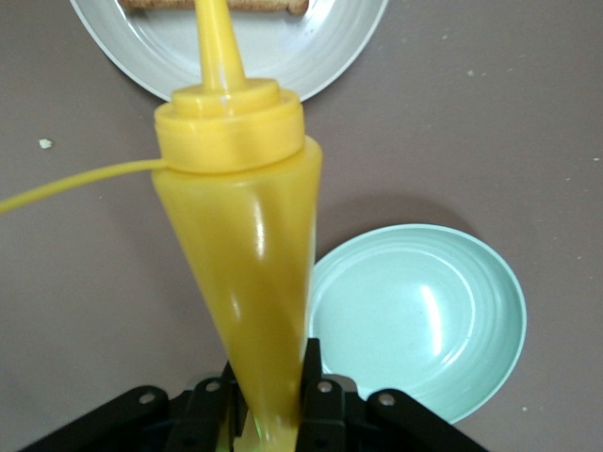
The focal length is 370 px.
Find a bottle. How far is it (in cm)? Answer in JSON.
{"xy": [237, 184], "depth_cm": 8.7}
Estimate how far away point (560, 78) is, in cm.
26.1
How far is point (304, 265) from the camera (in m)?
0.111
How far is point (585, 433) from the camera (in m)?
0.362
